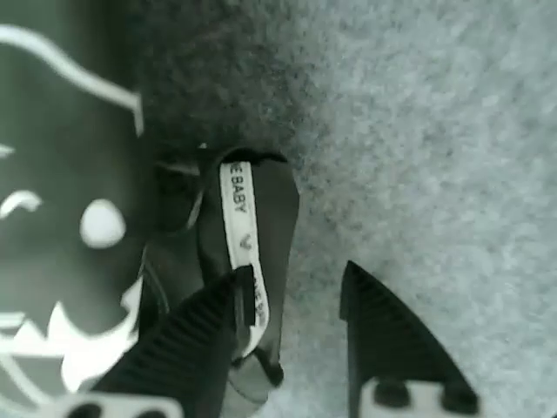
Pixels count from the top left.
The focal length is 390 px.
**Camera-to-surface at (360, 111) range? (in cm) Roughly is fine. Answer in a sentence.**
The range from the camera to the surface at (360, 111) is 14 centimeters.

**How distant is the surface at (499, 288) from the surface at (360, 111)? (in cm) Roughly is fine. Answer in a sentence.**
Taking depth into account, the surface at (360, 111) and the surface at (499, 288) are 10 centimeters apart.

**Work out how much farther the surface at (415, 144) lies from the camera than the surface at (377, 298) does. (in cm) Roughly is fine. Answer in a sentence.**
The surface at (415, 144) is more remote from the camera than the surface at (377, 298) by 4 centimeters.

**quick check: the surface at (526, 380) or the surface at (422, 103) closer to cam? Answer in a sentence.**
Depth-wise, of the surface at (526, 380) and the surface at (422, 103), the nearer is the surface at (422, 103).

**What is the distance between the camera and the surface at (438, 52)? (in cm) Roughly is fine. Answer in a sentence.**
The estimated depth of the surface at (438, 52) from the camera is 13 centimeters.

